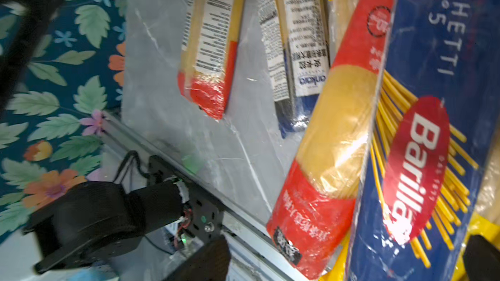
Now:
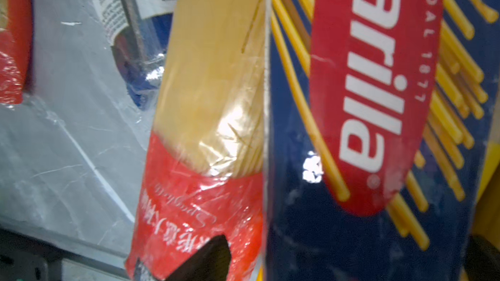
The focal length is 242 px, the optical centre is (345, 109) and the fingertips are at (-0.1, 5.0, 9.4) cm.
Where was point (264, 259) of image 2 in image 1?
[351, 248]
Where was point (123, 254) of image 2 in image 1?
[256, 218]
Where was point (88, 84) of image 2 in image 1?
[254, 115]
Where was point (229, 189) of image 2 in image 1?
[332, 204]
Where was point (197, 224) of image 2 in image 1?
[312, 218]
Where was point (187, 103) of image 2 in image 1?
[317, 154]
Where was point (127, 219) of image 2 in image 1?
[262, 198]
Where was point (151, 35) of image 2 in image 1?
[299, 105]
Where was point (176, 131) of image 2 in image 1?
[309, 166]
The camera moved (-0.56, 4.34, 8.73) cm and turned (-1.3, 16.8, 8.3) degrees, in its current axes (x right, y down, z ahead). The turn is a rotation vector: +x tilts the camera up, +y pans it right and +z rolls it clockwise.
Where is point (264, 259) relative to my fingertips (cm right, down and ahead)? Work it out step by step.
Same point in image 1: (351, 248)
Lens distortion: small
Corrected for the turn = (351, 248) rotated by (1.3, -16.8, -8.3) degrees = (299, 247)
Parallax in x = 299 − 264 = 35 px
Pixels from centre = 299 − 345 = -46 px
Depth = (focal length × move right − pixels from centre × move ahead) / parallax = (242 × (-0.56) − (-46) × 8.73) / 35 = (-135.52 − (-401.58)) / 35 = 266.06 / 35 = 7.6 cm
Right of the camera ≈ -2.6 cm
Down from the camera ≈ 4.5 cm
Offset = (right, down, depth) − fingertips = (-2.6, 4.5, 7.6) − (-0.1, 5.0, 9.4) = (-2.5, -0.5, -1.8) cm
Is that point where the fingertips would close? maybe
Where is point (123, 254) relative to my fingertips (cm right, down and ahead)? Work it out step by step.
Same point in image 1: (256, 218)
Lens distortion: small
Corrected for the turn = (256, 218) rotated by (1.3, -16.8, -8.3) degrees = (185, 247)
Parallax in x = 185 − 123 = 62 px
Pixels from centre = 185 − 345 = -160 px
Depth = (focal length × move right − pixels from centre × move ahead) / parallax = (242 × (-0.56) − (-160) × 8.73) / 62 = (-135.52 − (-1396.8)) / 62 = 1261.28 / 62 = 20.3 cm
Right of the camera ≈ -18.8 cm
Down from the camera ≈ 11.5 cm
Offset = (right, down, depth) − fingertips = (-18.8, 11.5, 20.3) − (-0.1, 5.0, 9.4) = (-18.7, 6.5, 10.9) cm
Is that point where the fingertips would close? no
